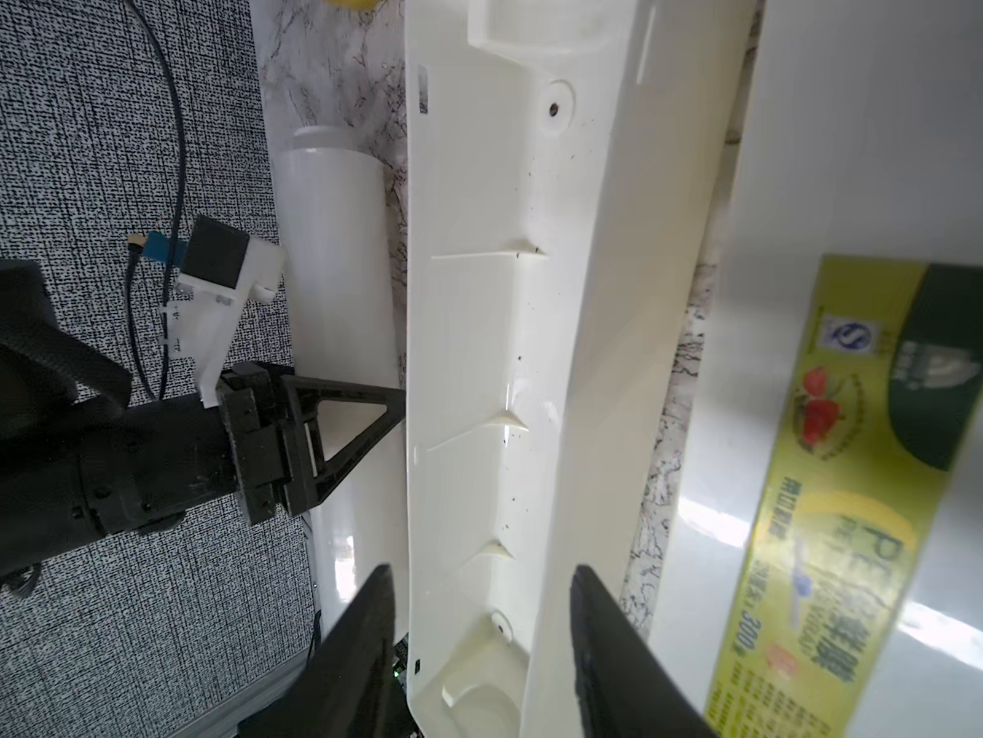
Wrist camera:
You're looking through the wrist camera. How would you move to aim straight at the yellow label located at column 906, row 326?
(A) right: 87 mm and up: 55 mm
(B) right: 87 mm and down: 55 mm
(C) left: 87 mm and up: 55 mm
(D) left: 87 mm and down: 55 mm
(A) right: 87 mm and up: 55 mm
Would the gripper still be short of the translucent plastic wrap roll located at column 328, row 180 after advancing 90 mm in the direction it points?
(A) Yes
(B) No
(A) Yes
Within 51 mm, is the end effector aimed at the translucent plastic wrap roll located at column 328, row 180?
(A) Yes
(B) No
(B) No
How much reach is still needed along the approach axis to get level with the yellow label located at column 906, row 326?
18 mm
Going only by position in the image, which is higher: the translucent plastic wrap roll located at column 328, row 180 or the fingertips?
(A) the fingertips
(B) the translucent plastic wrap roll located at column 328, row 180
(B) the translucent plastic wrap roll located at column 328, row 180
